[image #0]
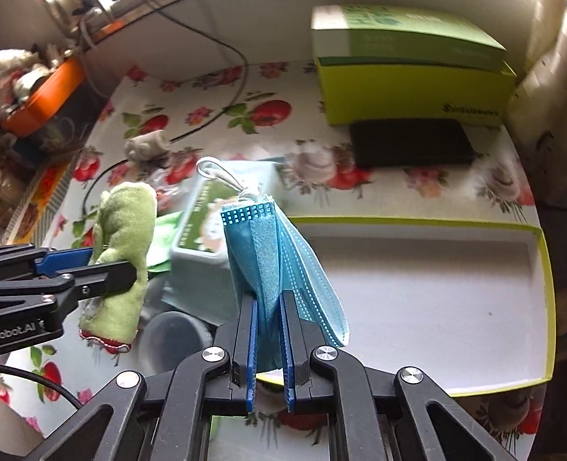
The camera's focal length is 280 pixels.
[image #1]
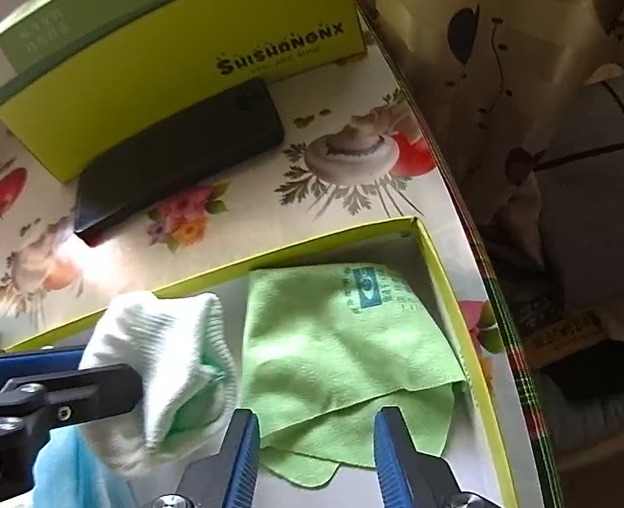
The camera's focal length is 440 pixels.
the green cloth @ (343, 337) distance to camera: 0.18 m
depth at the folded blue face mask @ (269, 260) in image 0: 0.12 m
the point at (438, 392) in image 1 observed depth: 0.16 m
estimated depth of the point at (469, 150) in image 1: 0.36 m
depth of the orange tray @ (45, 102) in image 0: 0.39 m
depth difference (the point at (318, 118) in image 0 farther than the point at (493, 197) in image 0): 0.12 m
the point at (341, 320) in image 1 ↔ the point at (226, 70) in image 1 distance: 0.21 m
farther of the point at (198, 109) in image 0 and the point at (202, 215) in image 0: the point at (198, 109) in image 0
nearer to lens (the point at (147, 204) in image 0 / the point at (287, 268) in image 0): the point at (287, 268) in image 0
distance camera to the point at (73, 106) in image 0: 0.50 m
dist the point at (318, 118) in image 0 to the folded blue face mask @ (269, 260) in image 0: 0.32 m
